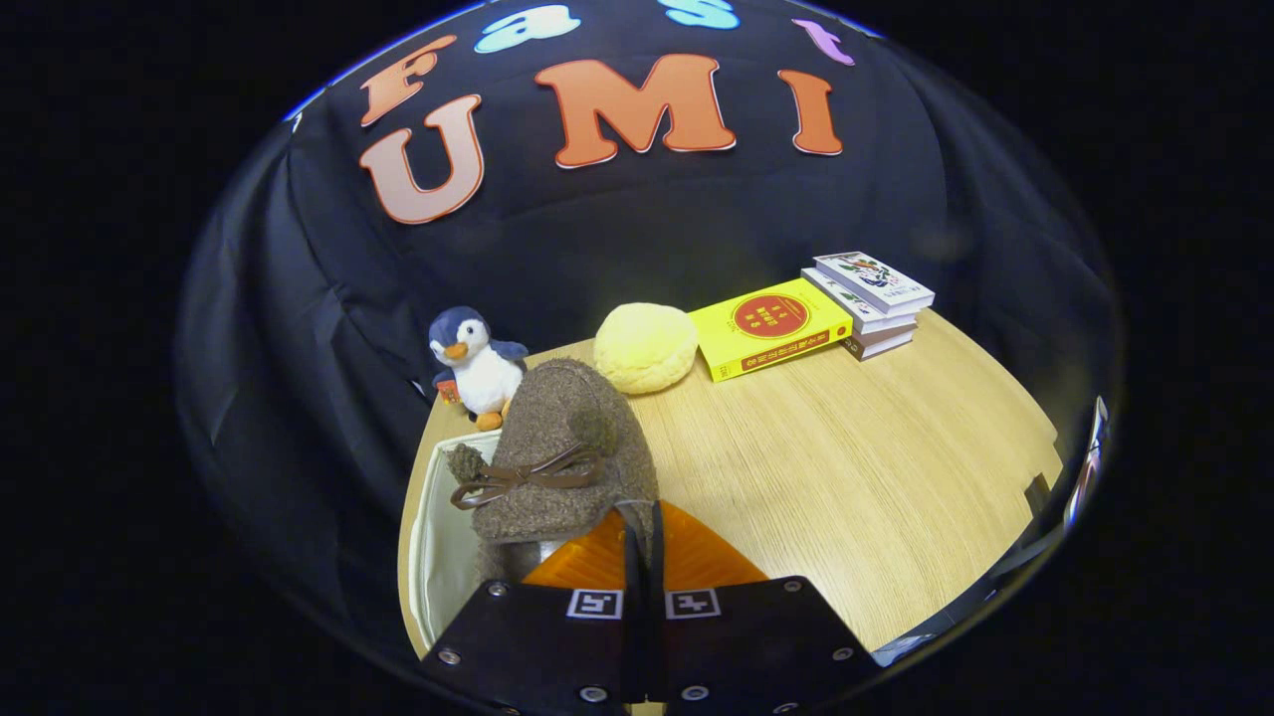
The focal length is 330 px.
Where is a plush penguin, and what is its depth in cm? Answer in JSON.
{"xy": [484, 361], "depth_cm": 47.9}
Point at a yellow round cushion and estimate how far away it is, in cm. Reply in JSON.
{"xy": [648, 336], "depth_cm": 47.0}
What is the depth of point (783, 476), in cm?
36.2
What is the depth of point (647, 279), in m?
0.71
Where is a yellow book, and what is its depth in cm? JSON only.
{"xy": [780, 321], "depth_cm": 52.7}
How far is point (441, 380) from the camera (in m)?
0.49
